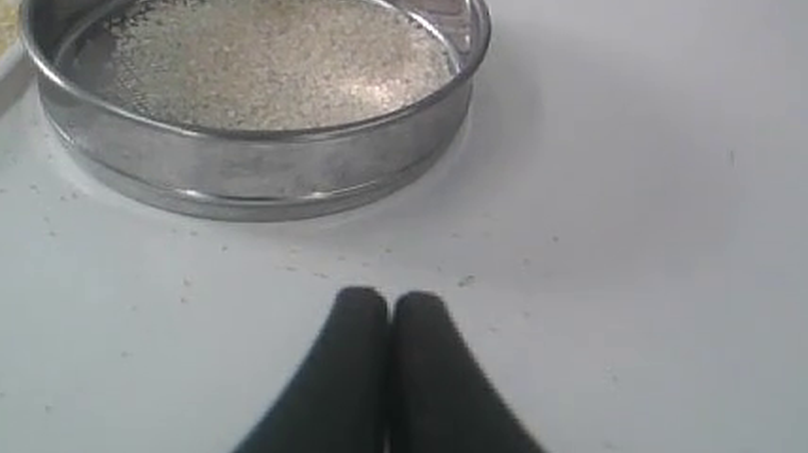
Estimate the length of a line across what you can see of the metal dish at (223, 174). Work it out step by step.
Real span ≈ 17.9 cm
Edge pixels: (36, 65), (478, 65)
Apparent span = 478 − 36 = 442 px
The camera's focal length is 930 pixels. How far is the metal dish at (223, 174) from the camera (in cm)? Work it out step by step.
Distance = focal length × real span / apparent span = 930 × 17.9 / 442 = 37.7 cm
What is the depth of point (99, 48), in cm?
45.0
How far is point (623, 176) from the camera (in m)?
0.42
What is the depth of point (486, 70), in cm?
47.8
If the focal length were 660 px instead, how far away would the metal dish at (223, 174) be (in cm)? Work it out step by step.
Distance = focal length × real span / apparent span = 660 × 17.9 / 442 = 26.7 cm
